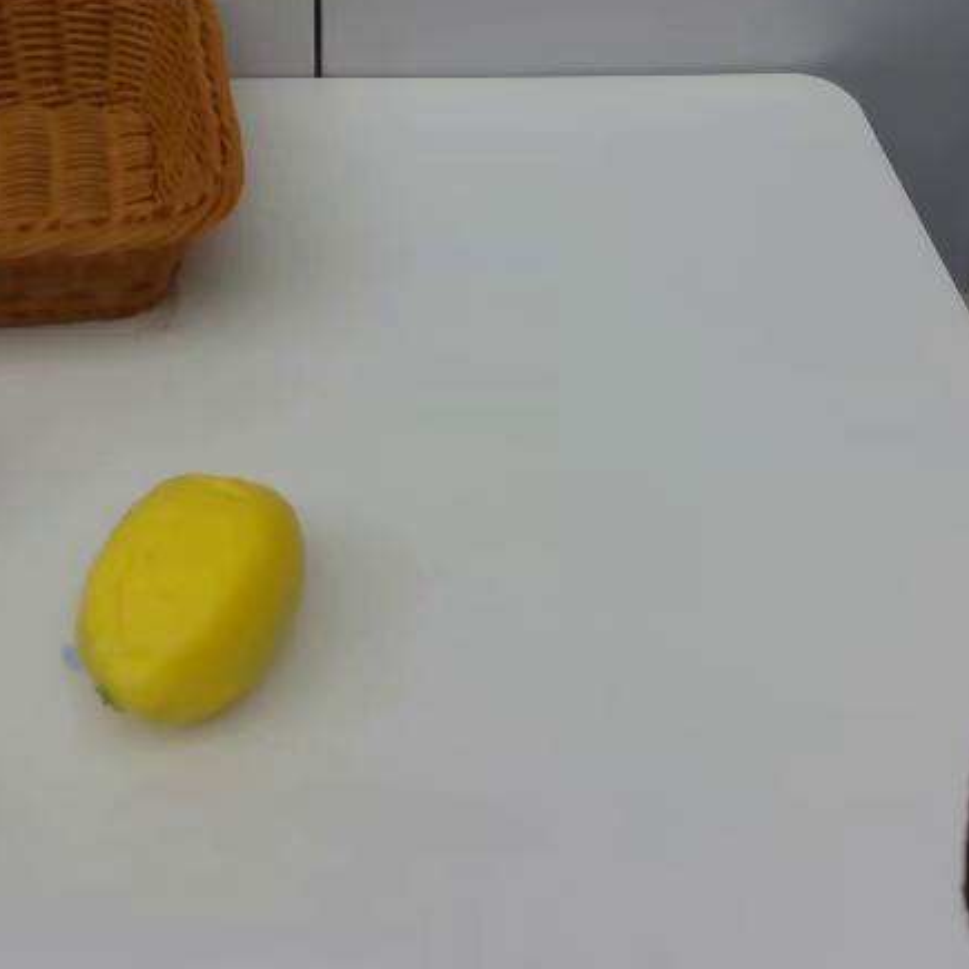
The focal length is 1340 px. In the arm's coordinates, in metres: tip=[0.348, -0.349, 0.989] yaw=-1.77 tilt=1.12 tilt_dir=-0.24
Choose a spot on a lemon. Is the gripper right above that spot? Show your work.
Lemon: at (188, 595)
Going straight down, the gripper lands: below the image
Error right in the image ≈ -0.055 m
Error up in the image ≈ 0.175 m
Image right, in the arm's axes = (cos(yaw), sin(yaw)) = (cos(-1.77), sin(-1.77)) = (-0.198, -0.980)
Image up, in the arm's axes = (-sin(yaw), cos(yaw)) = (0.980, -0.198)
Move = error right × image right + error up × image up = -0.055 × (-0.198, -0.980) + 0.175 × (0.980, -0.198) = (0.182, 0.019) m
New position = tip + move = (0.348, -0.349) + (0.182, 0.019) = (0.530, -0.330) m
Distance to move = √(0.182² + 0.019²) = 0.183 m
Lined up (within 0.02 m)? 0.183 ≥ 0.02, so no
